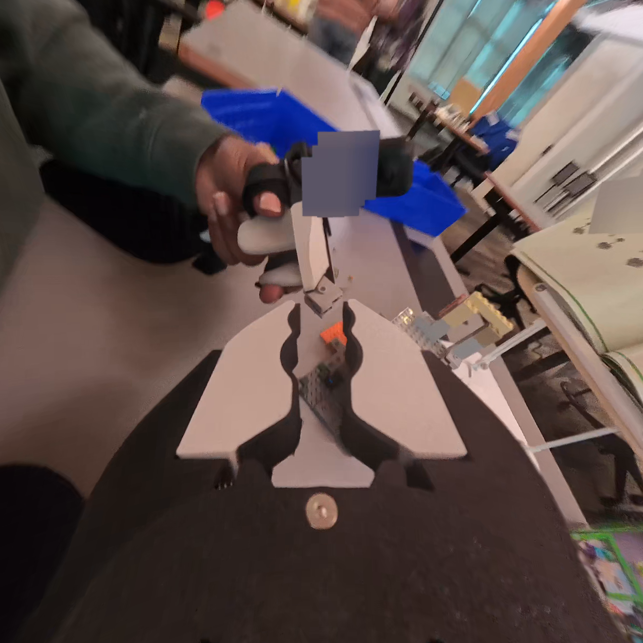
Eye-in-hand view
The range from the camera to the point at (245, 371) is 85 mm.
The image puts the point at (520, 252) at a depth of 392 mm.
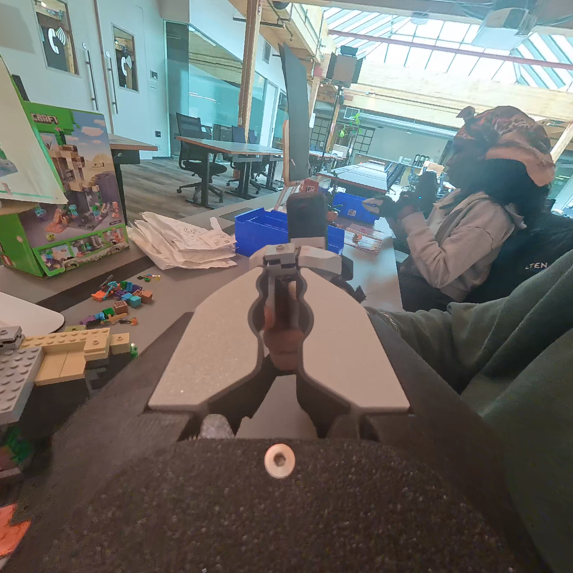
The range from the camera to the point at (535, 524) is 181 mm.
The image puts the point at (74, 511) at a depth of 44 mm.
